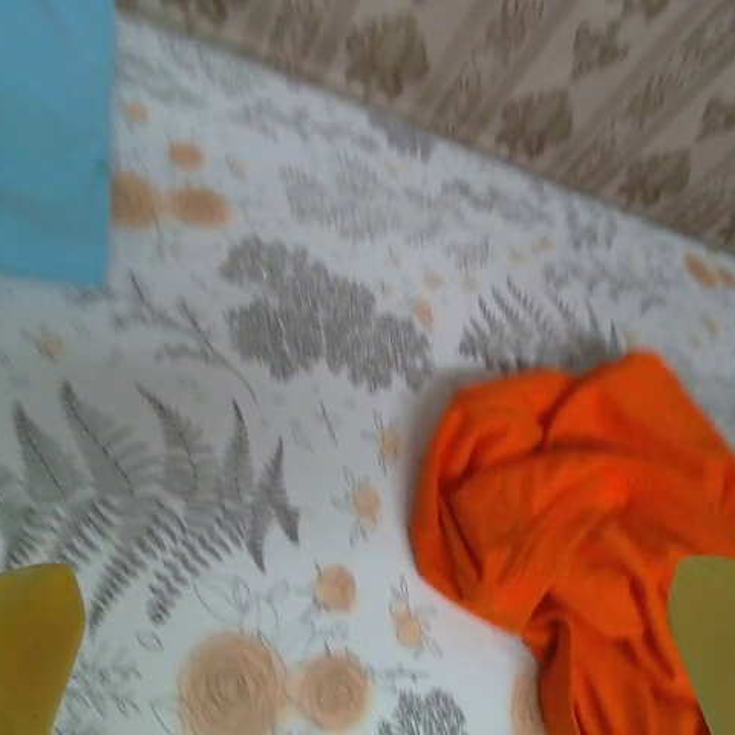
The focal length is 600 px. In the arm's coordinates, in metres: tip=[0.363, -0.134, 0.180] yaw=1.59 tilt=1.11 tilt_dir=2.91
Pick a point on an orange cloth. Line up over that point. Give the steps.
Orange cloth: at (568, 489)
Going straight down, the gripper lands at: (177, 693)
Gap right in the image ≈ 0.169 m
Gap up in the image ≈ 0.092 m
Image right, in the arm's axes = (cos(yaw), sin(yaw)) = (cos(1.59), sin(1.59)) = (-0.019, 1.000)
Image up, in the arm's axes = (-sin(yaw), cos(yaw)) = (-1.000, -0.019)
Move = gap right × image right + gap up × image up = 0.169 × (-0.019, 1.000) + 0.092 × (-1.000, -0.019) = (-0.095, 0.167) m
New position = tip + move = (0.363, -0.134) + (-0.095, 0.167) = (0.268, 0.033) m
Distance to move = √((-0.095)² + 0.167²) = 0.192 m
Already lined up (within 0.02 m)? 0.192 ≥ 0.02, so no
